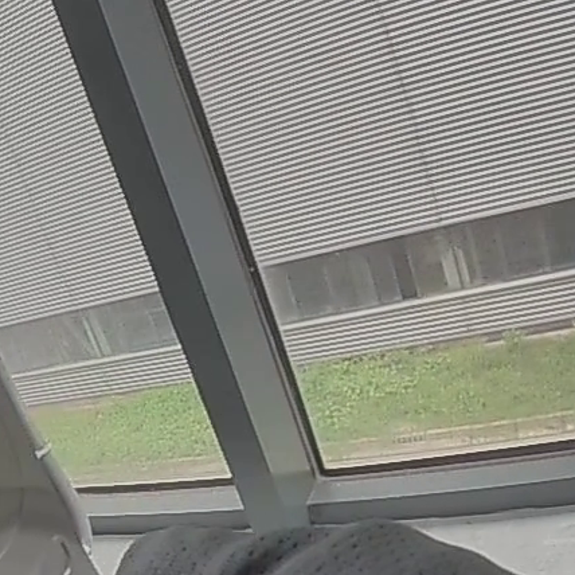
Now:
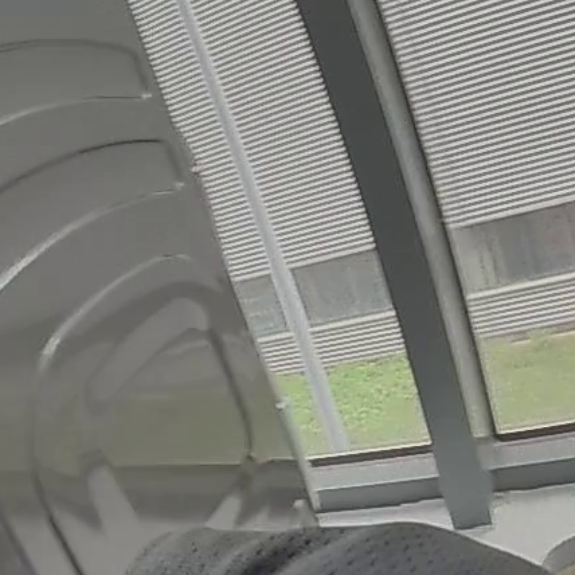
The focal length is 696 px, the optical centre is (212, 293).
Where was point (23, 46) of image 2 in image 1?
out of view
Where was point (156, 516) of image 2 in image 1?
out of view
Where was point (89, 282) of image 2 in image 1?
out of view
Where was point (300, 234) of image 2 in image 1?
[127, 277]
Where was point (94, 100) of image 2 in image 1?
out of view
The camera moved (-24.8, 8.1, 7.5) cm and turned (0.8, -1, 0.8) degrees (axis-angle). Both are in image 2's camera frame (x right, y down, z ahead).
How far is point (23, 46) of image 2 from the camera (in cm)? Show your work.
In image 1: out of view, so can't triangulate
Depth ≈ 45.8 cm
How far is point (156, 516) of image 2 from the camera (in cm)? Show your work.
In image 1: out of view, so can't triangulate
Depth ≈ 48.0 cm
